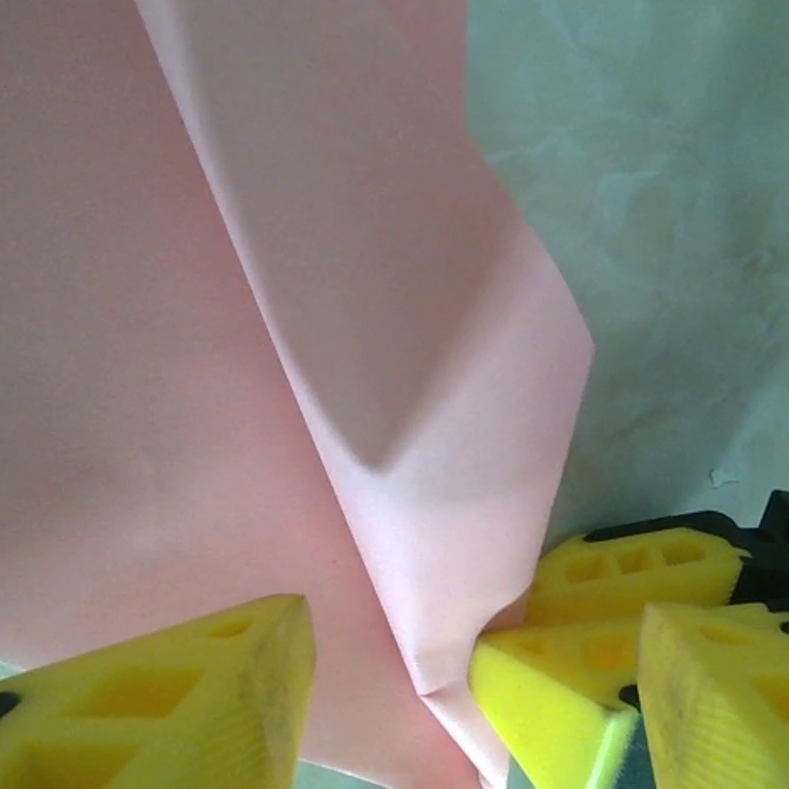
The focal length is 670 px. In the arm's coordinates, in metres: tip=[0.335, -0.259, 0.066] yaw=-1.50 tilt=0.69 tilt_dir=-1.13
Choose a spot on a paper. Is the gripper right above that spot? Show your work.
Paper: pixel (172, 418)
Where the gripper would land: (320, 513)
Error right in the image ≈ -0.026 m
Error up in the image ≈ 0.024 m
Image right, in the arm's axes = (cos(yaw), sin(yaw)) = (cos(-1.50), sin(-1.50)) = (0.071, -0.997)
Image up, in the arm's axes = (-sin(yaw), cos(yaw)) = (0.997, 0.071)
Move = error right × image right + error up × image up = -0.026 × (0.071, -0.997) + 0.024 × (0.997, 0.071) = (0.022, 0.028) m
Target = tip + move = (0.335, -0.259) + (0.022, 0.028) = (0.357, -0.231) m
Distance to move = √(0.022² + 0.028²) = 0.036 m
Lined up (within 0.02 m)? 0.036 ≥ 0.02, so no
